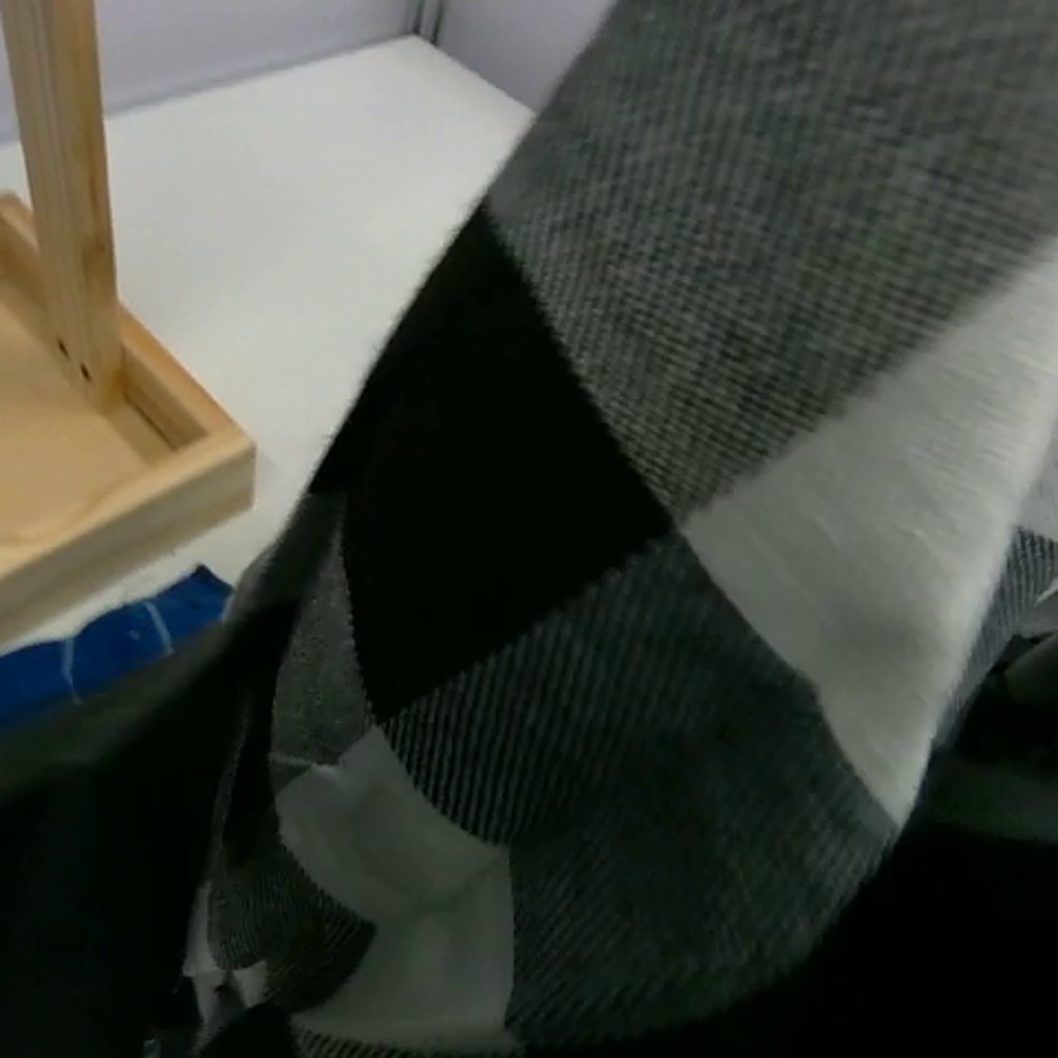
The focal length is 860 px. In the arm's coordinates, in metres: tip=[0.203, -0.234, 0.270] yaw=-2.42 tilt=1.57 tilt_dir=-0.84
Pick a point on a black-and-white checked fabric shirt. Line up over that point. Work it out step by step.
Black-and-white checked fabric shirt: at (746, 417)
Where the gripper would land: (324, 978)
Offset right in the image ≈ 0.006 m
Offset up in the image ≈ -0.032 m, after correcting for the viewing angle (in raw pixels, the point is above the landing spot)
Image right, in the arm's axes = (cos(yaw), sin(yaw)) = (cos(-2.42), sin(-2.42)) = (-0.751, -0.661)
Image up, in the arm's axes = (-sin(yaw), cos(yaw)) = (0.661, -0.751)
Move = offset right · image right + offset up · image up = 0.006 · (-0.751, -0.661) + (-0.032) · (0.661, -0.751) = (-0.026, 0.020) m
Goal = tip + move = (0.203, -0.234) + (-0.026, 0.020) = (0.177, -0.214) m
Distance to move = √((-0.026)² + 0.020²) = 0.033 m
Lined up to begin with (within 0.02 m)? 0.033 ≥ 0.02, so no
